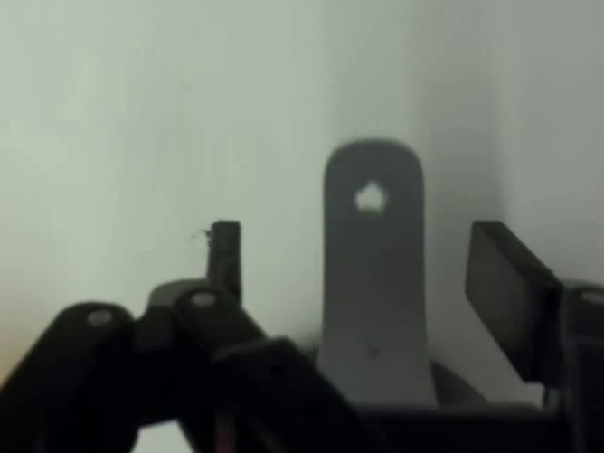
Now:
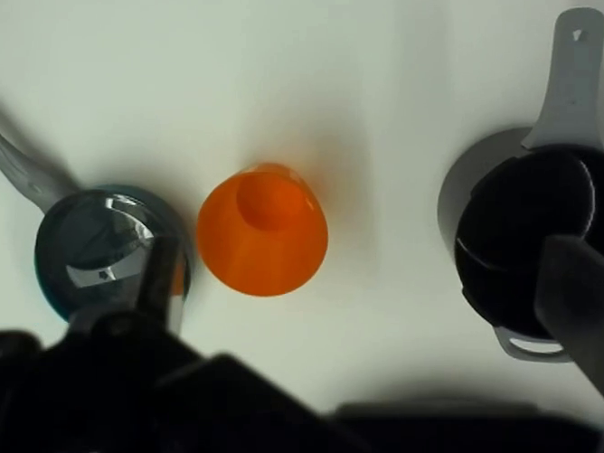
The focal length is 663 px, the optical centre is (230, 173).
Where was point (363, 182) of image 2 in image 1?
hidden
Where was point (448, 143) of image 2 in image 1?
hidden
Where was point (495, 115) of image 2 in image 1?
[283, 333]
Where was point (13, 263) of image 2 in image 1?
out of view
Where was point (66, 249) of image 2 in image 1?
out of view
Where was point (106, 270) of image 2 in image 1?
out of view
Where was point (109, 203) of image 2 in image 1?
out of view
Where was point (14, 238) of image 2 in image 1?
out of view
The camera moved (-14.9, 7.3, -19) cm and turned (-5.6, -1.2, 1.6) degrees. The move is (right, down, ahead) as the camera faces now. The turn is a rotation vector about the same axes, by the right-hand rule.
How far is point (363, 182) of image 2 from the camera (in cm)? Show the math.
Match in image 1: hidden, so can't triangulate
Depth ~ 46.2 cm
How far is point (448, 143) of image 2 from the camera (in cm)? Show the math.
Match in image 1: hidden, so can't triangulate
Depth ~ 44.7 cm
